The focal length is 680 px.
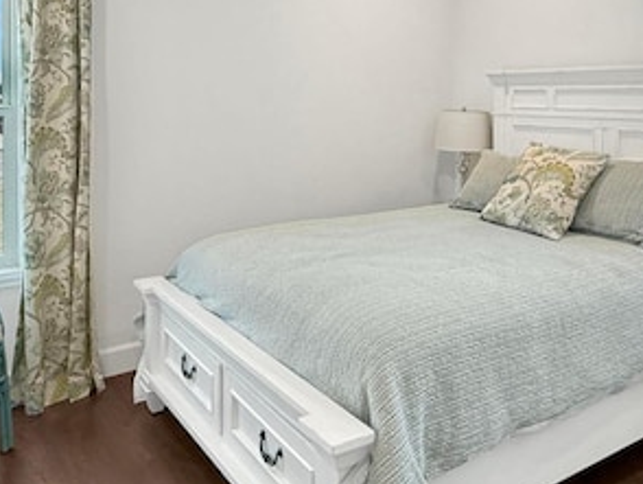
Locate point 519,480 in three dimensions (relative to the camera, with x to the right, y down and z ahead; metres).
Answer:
(0.63, 0.73, 2.21)

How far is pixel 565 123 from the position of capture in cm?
359

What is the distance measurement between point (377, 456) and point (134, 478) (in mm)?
1257

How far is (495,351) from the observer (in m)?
2.03

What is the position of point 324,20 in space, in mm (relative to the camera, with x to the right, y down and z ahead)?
(20, -1324, 3906)

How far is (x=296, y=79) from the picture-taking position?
152 inches

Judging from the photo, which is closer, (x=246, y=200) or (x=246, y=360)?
(x=246, y=360)

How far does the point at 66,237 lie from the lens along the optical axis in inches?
128

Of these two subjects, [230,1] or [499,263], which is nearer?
[499,263]

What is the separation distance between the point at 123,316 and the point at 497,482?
2137 millimetres

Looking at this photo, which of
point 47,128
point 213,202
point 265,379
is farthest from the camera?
point 213,202

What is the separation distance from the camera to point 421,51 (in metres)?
4.31

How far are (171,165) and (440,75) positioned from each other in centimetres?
193

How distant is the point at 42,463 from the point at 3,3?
2.03 meters

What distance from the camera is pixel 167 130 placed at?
3539mm

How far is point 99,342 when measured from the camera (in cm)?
355

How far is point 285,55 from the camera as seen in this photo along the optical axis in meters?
3.80

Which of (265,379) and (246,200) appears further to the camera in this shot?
(246,200)

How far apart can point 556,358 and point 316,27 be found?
2.50 m

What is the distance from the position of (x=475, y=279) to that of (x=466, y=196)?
142cm

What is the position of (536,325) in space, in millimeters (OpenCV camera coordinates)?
(682, 254, 2134)

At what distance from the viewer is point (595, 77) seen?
338 centimetres

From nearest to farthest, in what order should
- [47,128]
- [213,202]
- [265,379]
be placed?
[265,379], [47,128], [213,202]
